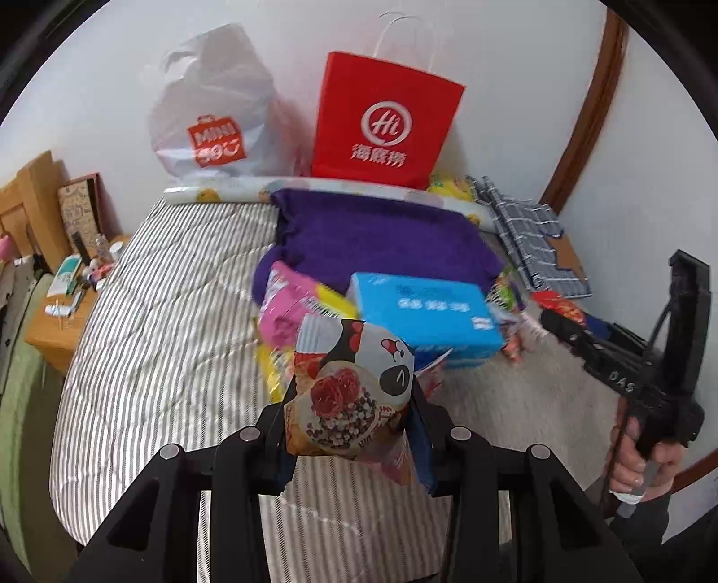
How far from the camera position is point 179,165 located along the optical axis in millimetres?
350

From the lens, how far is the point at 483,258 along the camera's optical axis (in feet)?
1.33

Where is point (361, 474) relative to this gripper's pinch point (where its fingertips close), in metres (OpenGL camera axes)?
(0.006, -0.102, -0.074)

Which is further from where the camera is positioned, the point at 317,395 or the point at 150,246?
the point at 150,246

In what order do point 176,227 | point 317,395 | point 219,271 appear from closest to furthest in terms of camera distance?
1. point 317,395
2. point 219,271
3. point 176,227

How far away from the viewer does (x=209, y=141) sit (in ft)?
1.11

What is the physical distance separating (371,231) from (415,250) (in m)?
0.07

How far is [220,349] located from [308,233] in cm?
21.0

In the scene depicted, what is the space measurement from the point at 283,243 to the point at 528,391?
0.37 meters

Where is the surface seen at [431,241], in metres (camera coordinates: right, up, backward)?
(0.129, 0.116, -0.438)

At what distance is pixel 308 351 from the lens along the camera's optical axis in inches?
3.37

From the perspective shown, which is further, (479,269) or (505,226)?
(505,226)

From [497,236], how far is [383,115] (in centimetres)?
35.0

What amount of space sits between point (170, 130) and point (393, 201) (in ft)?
1.33

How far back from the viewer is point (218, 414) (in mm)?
209

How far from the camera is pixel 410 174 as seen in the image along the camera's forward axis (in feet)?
1.54

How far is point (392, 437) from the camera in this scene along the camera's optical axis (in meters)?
0.09

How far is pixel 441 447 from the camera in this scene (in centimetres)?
6.8

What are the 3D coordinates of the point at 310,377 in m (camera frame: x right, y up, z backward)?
(-0.013, -0.020, -0.081)

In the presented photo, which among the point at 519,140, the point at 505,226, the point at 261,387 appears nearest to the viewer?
the point at 261,387

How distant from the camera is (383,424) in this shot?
82 millimetres

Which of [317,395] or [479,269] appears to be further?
[479,269]

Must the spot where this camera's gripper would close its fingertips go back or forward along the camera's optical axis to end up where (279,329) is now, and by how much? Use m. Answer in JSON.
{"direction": "forward", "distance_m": 0.096}

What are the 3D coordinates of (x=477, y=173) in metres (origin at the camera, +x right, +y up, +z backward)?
(0.319, 0.359, -0.599)

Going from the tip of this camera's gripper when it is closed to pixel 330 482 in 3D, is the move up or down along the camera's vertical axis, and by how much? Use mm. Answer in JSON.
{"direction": "down", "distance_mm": 105}

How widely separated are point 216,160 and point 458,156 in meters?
0.54

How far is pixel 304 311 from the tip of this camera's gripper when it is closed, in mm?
109
